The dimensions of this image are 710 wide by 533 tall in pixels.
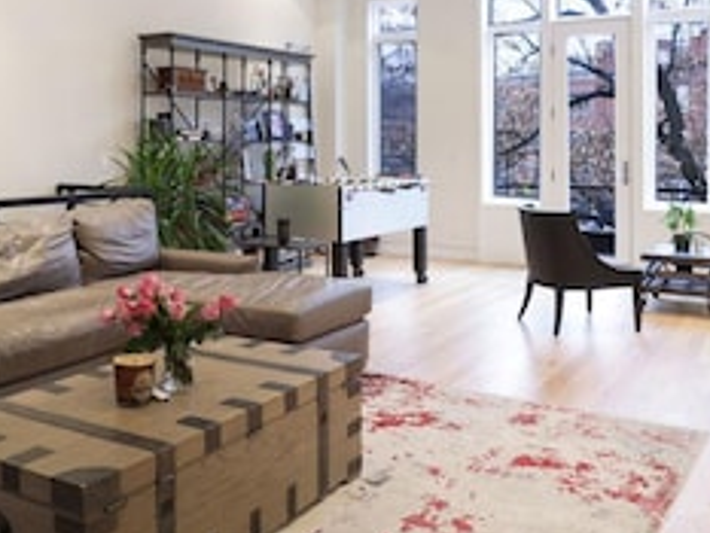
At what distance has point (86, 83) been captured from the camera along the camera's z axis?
6.16 metres

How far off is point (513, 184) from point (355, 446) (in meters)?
5.75

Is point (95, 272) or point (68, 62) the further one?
point (68, 62)

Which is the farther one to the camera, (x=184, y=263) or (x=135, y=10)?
(x=135, y=10)

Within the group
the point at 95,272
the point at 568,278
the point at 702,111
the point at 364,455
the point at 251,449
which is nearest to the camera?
the point at 251,449

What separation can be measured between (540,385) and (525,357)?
52cm

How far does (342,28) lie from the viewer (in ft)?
29.3

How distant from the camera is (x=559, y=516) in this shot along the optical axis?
3.05 metres

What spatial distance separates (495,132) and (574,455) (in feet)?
17.9

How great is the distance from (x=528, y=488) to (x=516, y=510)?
0.19 m

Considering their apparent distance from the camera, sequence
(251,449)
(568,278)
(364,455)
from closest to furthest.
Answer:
(251,449) < (364,455) < (568,278)

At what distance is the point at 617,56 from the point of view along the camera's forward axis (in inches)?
302

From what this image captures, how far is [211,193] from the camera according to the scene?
266 inches

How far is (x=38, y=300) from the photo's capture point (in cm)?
407

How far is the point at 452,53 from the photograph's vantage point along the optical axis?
845 cm

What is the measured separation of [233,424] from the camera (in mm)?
2545

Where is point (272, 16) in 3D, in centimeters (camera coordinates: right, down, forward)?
(-87, -264, 819)

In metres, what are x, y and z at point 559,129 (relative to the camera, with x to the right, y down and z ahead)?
(2.03, -1.42, 8.11)

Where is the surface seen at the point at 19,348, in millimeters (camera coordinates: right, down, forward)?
(-1419, 322, 3489)

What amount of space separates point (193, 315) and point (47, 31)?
13.1 feet

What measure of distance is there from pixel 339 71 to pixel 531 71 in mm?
2144

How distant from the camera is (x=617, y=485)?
3315 millimetres

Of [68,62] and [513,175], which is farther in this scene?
[513,175]
